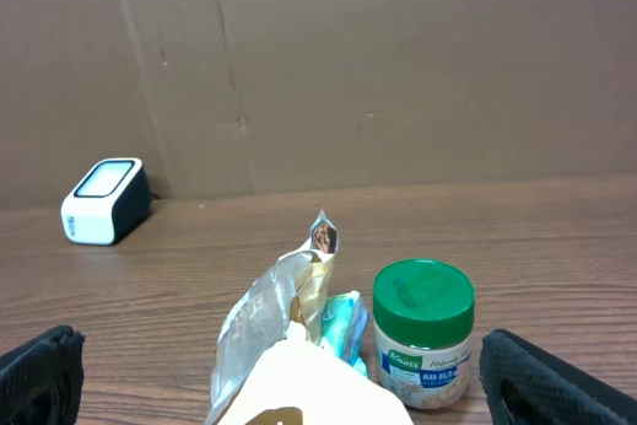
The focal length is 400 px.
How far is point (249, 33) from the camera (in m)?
0.56
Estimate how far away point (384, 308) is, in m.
0.26
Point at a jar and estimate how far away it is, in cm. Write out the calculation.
Location: (424, 290)
Endpoints: (376, 334), (469, 334)
Span in pixels = 469 − 376 = 93 px
Physical span ≈ 5.8 cm
Distance = focal length × physical span / span in pixels = 400 × 5.8 / 93 = 24.9 cm
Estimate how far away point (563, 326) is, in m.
0.33
